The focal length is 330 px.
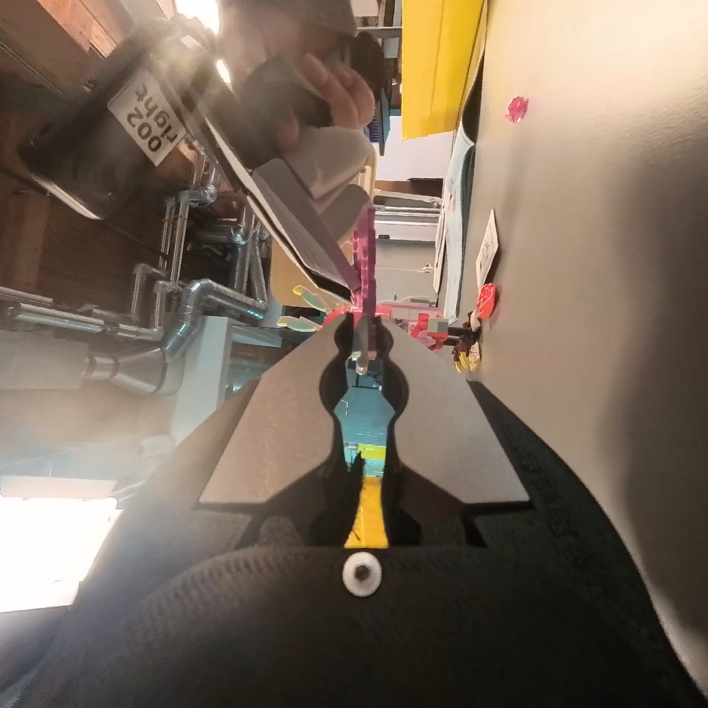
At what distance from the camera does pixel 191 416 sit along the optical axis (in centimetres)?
319.0

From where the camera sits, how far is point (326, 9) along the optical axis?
0.553ft

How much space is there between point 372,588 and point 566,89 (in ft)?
0.646

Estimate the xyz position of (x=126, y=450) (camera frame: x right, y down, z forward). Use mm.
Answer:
(-1748, 744, 2618)

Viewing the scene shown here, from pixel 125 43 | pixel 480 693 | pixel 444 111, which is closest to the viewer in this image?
pixel 480 693

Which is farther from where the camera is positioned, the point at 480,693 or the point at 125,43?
the point at 125,43

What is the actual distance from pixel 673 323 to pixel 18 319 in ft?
8.647

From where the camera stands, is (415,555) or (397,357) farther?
(397,357)

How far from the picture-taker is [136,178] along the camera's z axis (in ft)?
0.651

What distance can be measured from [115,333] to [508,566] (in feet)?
9.863

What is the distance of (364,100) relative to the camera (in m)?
0.184

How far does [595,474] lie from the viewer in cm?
9.3

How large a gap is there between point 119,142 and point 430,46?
0.488 m

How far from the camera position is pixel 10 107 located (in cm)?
221.0

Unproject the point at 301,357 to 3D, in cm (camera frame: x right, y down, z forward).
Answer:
(-1.7, 0.1, 10.6)

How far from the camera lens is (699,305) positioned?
0.064 metres

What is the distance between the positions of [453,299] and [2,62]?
3.279 metres

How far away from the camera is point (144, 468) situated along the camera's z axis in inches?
116.37

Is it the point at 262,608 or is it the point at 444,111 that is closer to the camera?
the point at 262,608

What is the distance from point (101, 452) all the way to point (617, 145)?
3.048 m

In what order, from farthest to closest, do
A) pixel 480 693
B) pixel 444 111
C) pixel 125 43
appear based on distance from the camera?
pixel 444 111, pixel 125 43, pixel 480 693

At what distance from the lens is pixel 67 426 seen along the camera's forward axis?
92.84 inches

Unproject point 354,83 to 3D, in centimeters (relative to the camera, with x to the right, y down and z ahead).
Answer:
(0.1, -15.0, 18.1)
